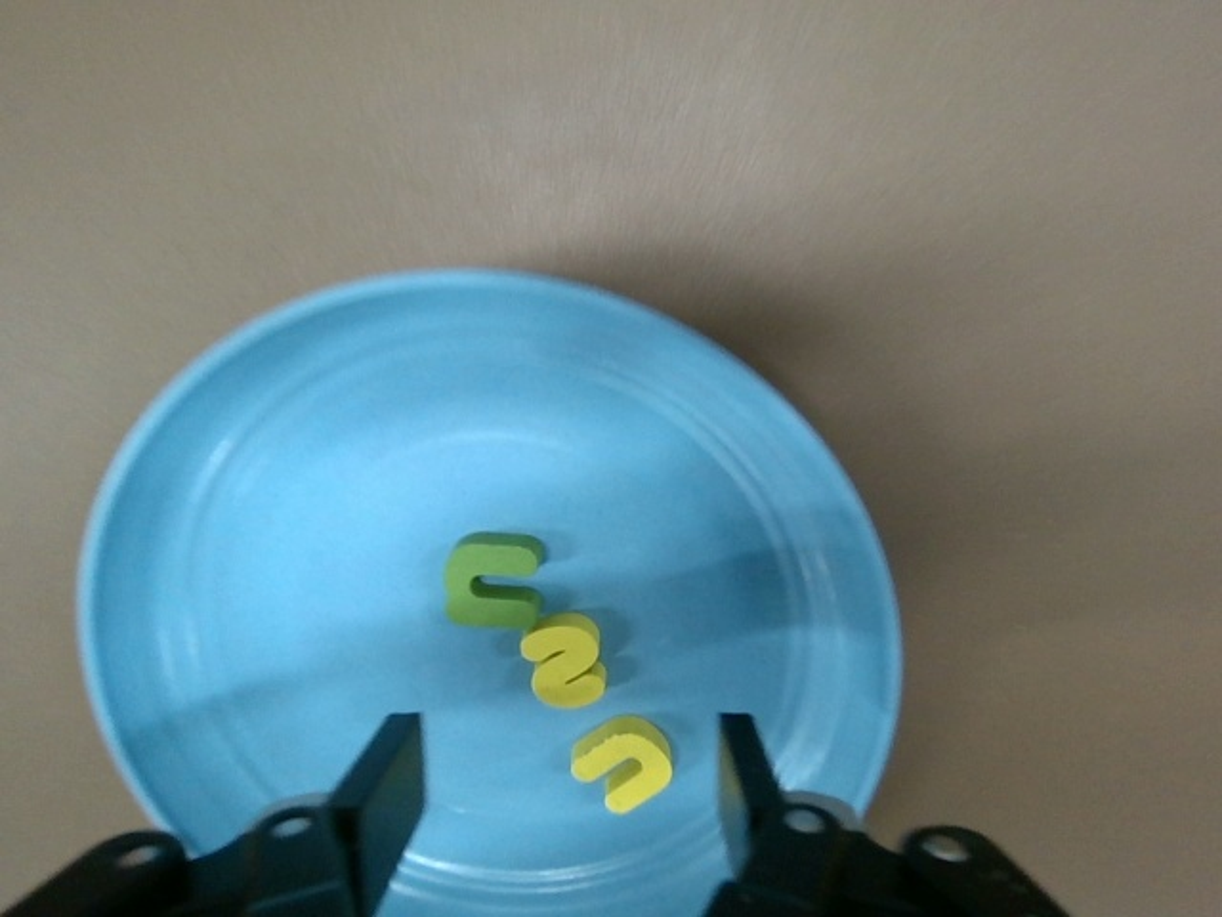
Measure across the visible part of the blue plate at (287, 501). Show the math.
Actual span: about 18.9 cm
Edge pixels: (81, 593), (890, 593)
Apparent span = 890 - 81 = 809 px
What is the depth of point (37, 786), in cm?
23.1
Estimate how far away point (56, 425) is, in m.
0.196
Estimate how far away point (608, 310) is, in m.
0.164
